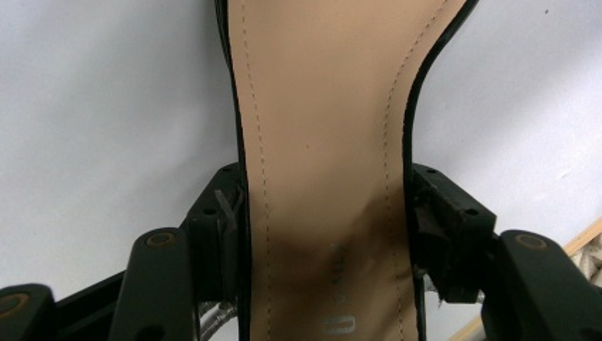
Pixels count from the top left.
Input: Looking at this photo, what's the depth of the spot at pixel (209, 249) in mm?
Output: Depth: 72 millimetres.
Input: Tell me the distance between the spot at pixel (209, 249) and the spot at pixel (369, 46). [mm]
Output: About 66 millimetres apart.
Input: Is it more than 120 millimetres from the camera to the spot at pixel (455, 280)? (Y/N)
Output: N.
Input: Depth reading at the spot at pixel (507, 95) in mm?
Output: Somewhere near 120 millimetres.
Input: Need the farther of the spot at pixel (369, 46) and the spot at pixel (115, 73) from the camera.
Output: The more distant is the spot at pixel (115, 73).
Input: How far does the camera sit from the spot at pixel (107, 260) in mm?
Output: I'd say 124 millimetres.
